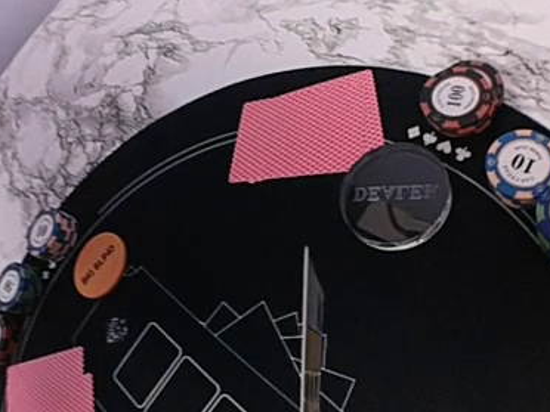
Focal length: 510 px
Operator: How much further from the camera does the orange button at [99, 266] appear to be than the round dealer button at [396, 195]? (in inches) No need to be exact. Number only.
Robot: 3
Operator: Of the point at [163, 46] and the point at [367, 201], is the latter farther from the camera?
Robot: No
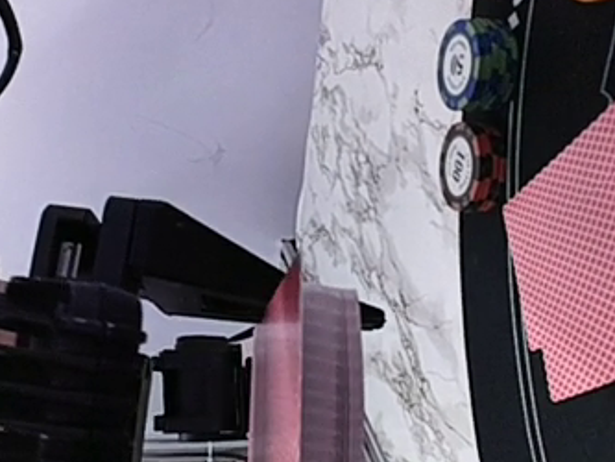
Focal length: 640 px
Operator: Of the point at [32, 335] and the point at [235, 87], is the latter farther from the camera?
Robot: Yes
